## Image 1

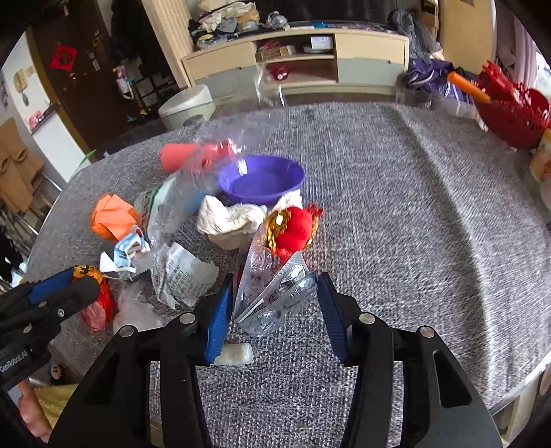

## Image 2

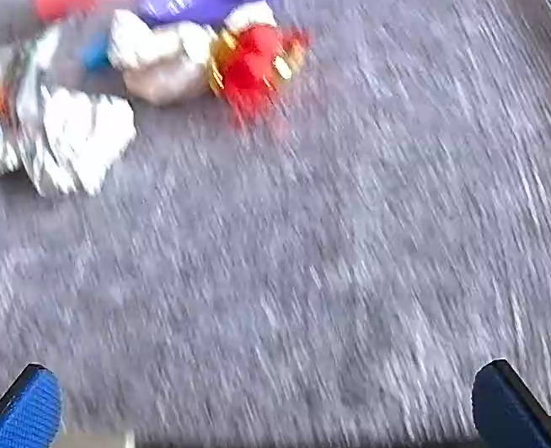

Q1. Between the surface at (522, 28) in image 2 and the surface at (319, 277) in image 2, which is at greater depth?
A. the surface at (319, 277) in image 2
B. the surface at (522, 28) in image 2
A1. B

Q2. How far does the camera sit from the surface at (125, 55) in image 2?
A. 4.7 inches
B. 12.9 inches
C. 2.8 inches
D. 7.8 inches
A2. D

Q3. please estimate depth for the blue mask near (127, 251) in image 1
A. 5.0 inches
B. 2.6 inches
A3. A

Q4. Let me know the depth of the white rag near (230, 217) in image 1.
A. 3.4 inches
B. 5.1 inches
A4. B

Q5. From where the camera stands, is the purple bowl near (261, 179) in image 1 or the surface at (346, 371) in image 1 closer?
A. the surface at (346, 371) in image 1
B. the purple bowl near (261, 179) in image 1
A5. A

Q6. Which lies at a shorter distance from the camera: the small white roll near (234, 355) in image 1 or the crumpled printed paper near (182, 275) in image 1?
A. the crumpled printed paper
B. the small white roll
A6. B

